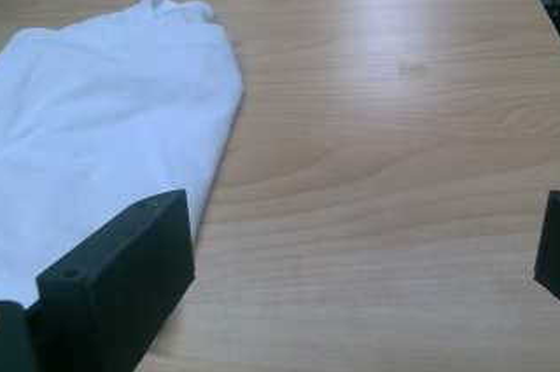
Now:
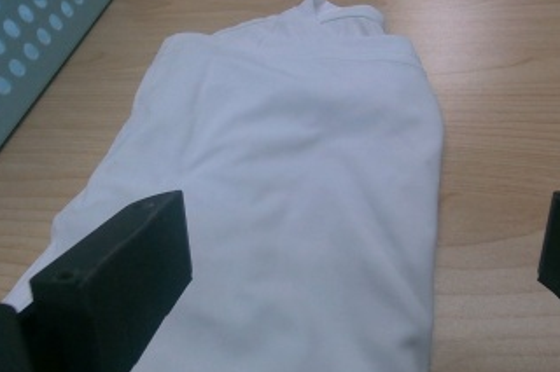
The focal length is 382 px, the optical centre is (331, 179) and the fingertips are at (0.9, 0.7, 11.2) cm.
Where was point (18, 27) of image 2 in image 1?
out of view
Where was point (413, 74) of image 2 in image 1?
[221, 54]
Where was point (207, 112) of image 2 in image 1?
[36, 93]
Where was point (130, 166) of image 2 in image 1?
out of view
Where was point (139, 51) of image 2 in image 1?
out of view
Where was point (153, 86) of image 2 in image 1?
out of view
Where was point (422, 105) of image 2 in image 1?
[223, 80]
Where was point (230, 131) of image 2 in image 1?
[54, 107]
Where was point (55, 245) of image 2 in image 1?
out of view
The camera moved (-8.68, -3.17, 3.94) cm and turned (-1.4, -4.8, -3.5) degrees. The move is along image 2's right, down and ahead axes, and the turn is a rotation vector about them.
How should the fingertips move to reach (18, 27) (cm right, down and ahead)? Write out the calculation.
In image 1: out of view, so can't triangulate
Estimated depth ≈ 22.0 cm
Right of the camera ≈ -18.3 cm
Down from the camera ≈ -8.9 cm
Offset = (right, down, depth) - fingertips = (-18.3, -8.9, 22.0) - (0.9, 0.7, 11.2) = (-19.2, -9.6, 10.8) cm
Between the fingers? no
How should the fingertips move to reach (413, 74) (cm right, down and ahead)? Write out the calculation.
In image 1: (221, 54)
Lens distortion: small
Corrected for the turn = (221, 54) rotated by (1.4, 4.8, 3.5) degrees = (262, 41)
Disparity in x = 262 - 413 = -151 px
Pixels from centre = 262 - 331 = -69 px
Depth = (focal length * move right - pixels from centre * move ahead) / disparity = (382 * (-8.68) - (-69) * 3.94) / (-151) = (-3315.76 - (-271.86)) / (-151) = -3043.9 / (-151) = 20.2 cm
Right of the camera = (x - centre x) * depth / focal length = (413 - 331) * 20.2 / 382 = 4.3 cm
Down from the camera = (y - centre y) * depth / focal length = (74 - 179) * 20.2 / 382 = -5.6 cm
Offset = (right, down, depth) - fingertips = (4.3, -5.6, 20.2) - (0.9, 0.7, 11.2) = (3.4, -6.3, 9.0) cm
Between the fingers? no
